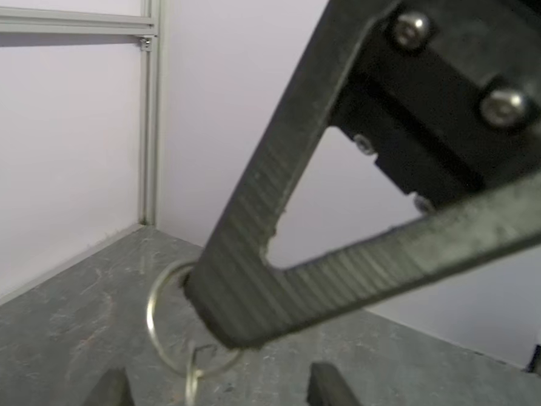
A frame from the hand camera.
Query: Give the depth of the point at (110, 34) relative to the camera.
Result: I'd estimate 27in.
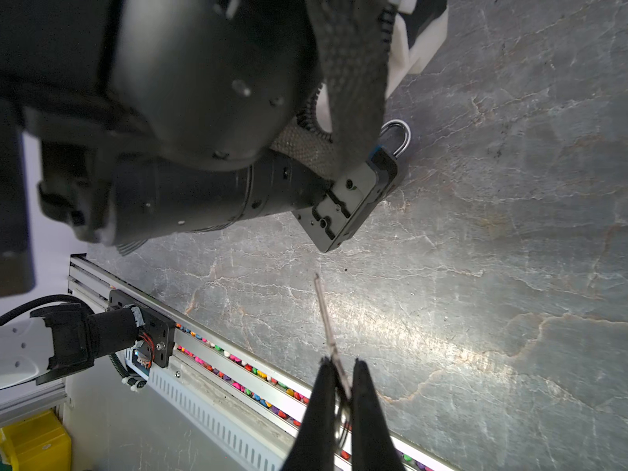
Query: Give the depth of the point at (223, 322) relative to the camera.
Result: I'd estimate 15in.
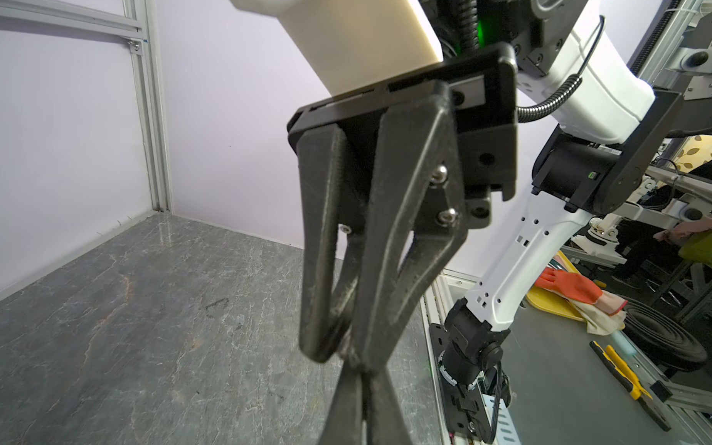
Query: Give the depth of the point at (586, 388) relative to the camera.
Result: I'd estimate 20in.
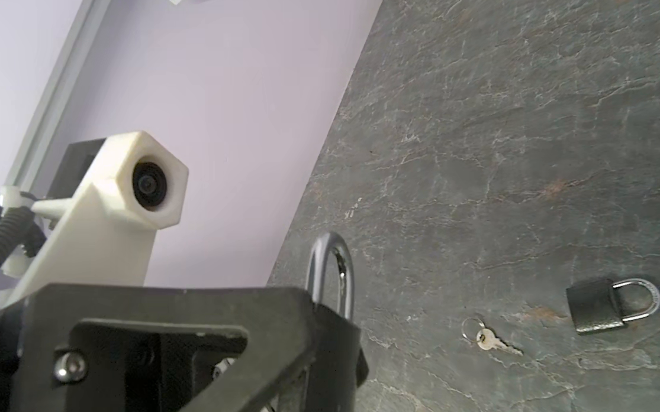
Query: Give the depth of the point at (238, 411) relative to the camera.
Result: I'd estimate 3in.
